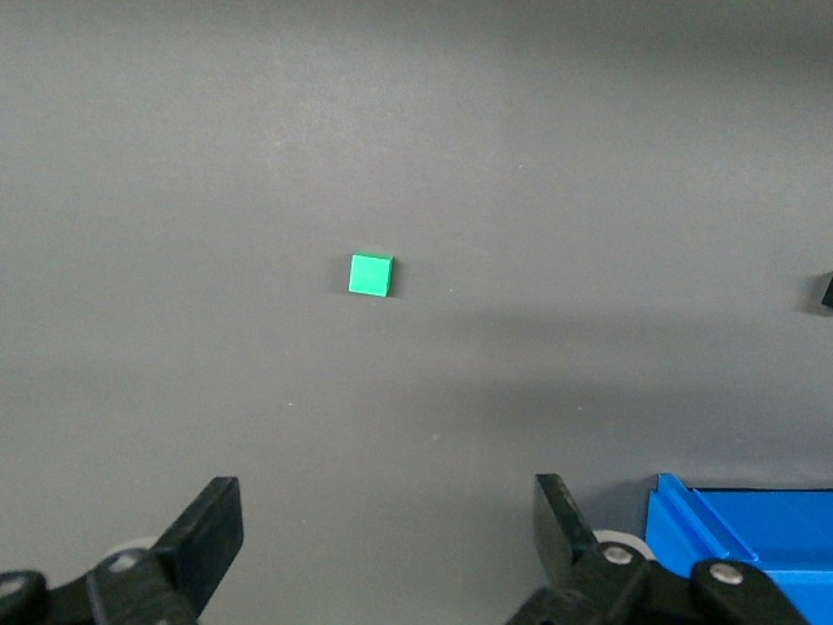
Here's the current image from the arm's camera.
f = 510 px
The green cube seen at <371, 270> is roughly 4.1 cm across.
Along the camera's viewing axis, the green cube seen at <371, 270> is 48.5 cm out.
